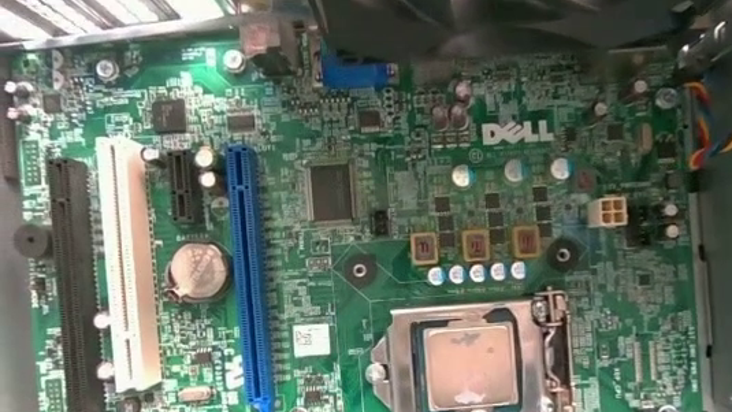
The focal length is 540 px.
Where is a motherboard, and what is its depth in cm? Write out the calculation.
Pixel: (335, 273)
Endpoints: (33, 319), (696, 281)
Apparent size = sqrt((696 - 33)^2 + (319 - 281)^2) = 664 px
True size: about 24.2 cm
Depth = focal length * true size / apparent size = 540 * 24.2 / 664 = 19.7 cm
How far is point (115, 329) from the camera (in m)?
0.178
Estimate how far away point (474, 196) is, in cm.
19.6
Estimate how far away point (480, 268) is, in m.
0.188
